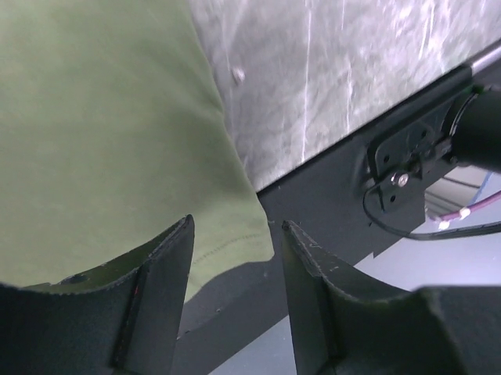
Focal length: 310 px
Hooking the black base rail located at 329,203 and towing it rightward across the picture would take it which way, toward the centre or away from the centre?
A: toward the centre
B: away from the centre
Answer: B
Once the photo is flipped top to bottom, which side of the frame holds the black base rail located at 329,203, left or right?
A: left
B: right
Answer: B
